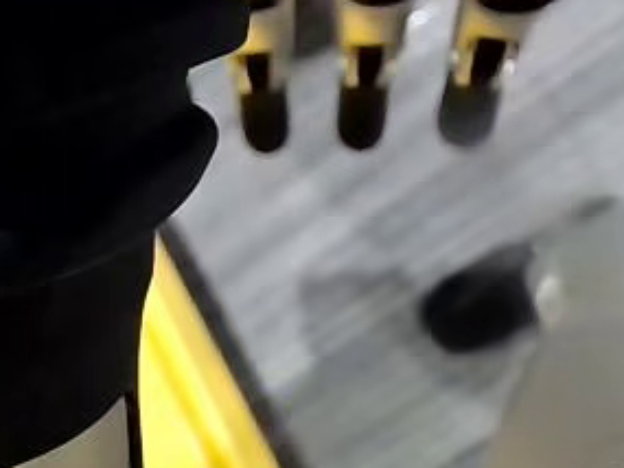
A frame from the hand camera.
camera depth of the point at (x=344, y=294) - 600 millimeters
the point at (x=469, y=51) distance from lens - 177 millimeters
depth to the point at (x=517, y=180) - 571 millimeters
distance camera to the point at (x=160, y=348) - 448 millimeters
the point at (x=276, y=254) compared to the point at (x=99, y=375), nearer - the point at (x=99, y=375)
